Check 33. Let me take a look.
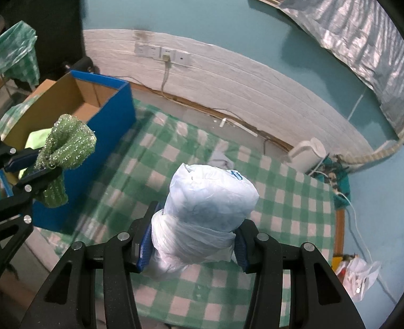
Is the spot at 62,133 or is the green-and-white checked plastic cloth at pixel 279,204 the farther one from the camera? The green-and-white checked plastic cloth at pixel 279,204.
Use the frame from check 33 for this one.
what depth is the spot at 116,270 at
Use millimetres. 49 mm.
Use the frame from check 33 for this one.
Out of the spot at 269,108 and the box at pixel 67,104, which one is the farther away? The spot at 269,108.
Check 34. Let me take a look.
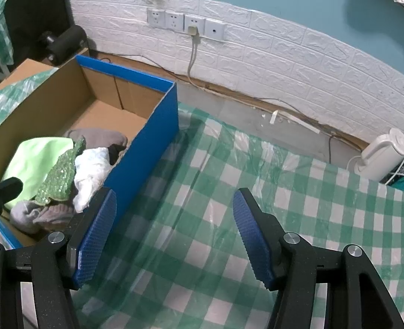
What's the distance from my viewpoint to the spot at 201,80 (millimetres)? 992 mm.
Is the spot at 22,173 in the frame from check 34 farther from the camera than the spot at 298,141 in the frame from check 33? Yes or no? No.
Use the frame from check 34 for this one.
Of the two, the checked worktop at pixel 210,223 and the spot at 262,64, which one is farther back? The spot at 262,64.
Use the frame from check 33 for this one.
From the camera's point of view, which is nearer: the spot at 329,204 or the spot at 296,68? The spot at 329,204.
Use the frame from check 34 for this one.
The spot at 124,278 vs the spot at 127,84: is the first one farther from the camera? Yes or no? No.
